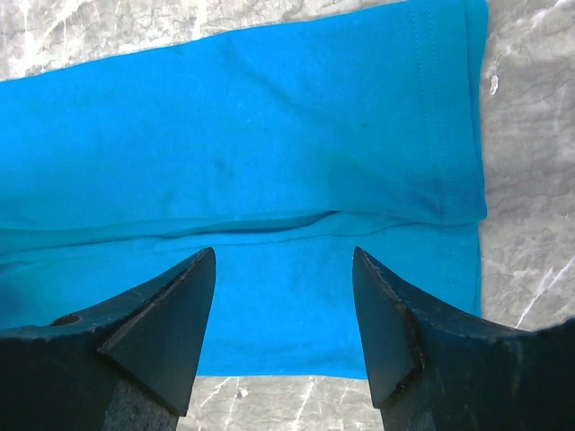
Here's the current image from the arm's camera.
Taking 50 cm as the threshold, is the surface at (299,291) beyond it from the camera? Yes or no?
No.
Range to the surface at (289,327)?
The distance from the camera to the surface at (289,327) is 24.1 cm.
Estimate the distance from the camera to the surface at (538,154).
The distance between the camera and the surface at (538,154) comes out to 17.9 cm.
Camera distance of the surface at (267,224)?
The surface at (267,224) lies at roughly 21.8 cm from the camera.
Quick check: how far is the surface at (222,266) from the surface at (43,55)?
The 3D distance between the surface at (222,266) and the surface at (43,55) comes to 16.7 cm.
